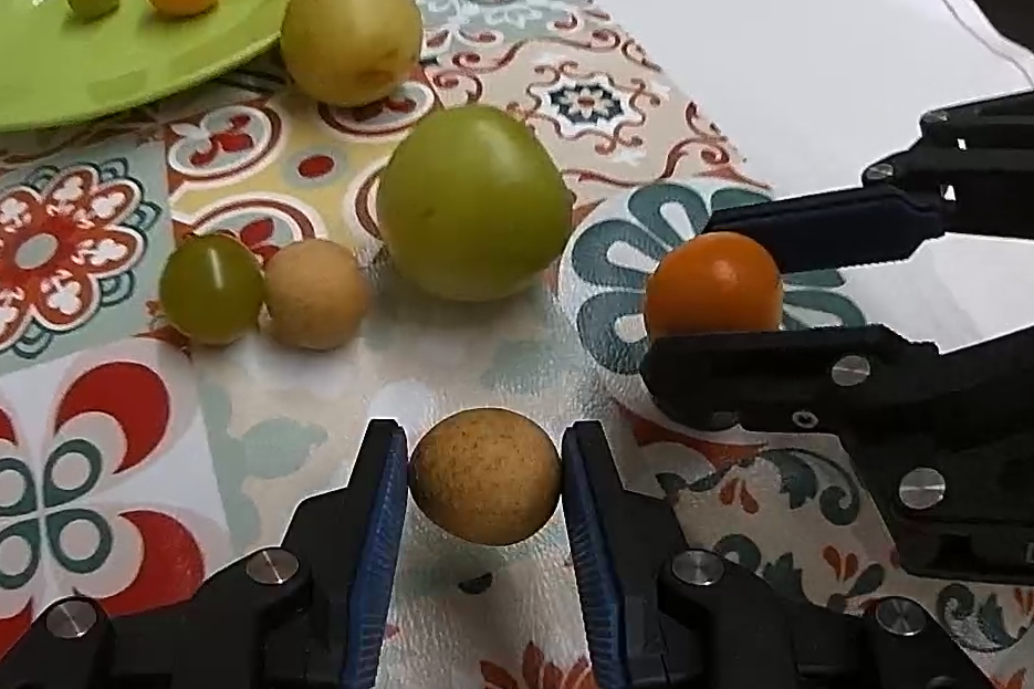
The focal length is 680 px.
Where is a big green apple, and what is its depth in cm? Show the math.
Location: (470, 204)
Edge pixels: (402, 276), (539, 139)
Span in pixels = √((539 - 402)² + (276 - 139)²) = 194 px
Actual span ≈ 4.7 cm
Distance = focal length · actual span / span in pixels = 680 · 4.7 / 194 = 16.5 cm
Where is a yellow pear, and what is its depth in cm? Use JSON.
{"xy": [351, 34], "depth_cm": 20.3}
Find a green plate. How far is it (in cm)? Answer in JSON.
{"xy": [50, 60], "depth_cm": 24.8}
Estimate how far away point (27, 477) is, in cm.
14.3
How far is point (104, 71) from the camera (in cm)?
24.2
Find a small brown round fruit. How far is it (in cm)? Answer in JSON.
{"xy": [487, 477], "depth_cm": 11.2}
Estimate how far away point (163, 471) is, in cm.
14.9
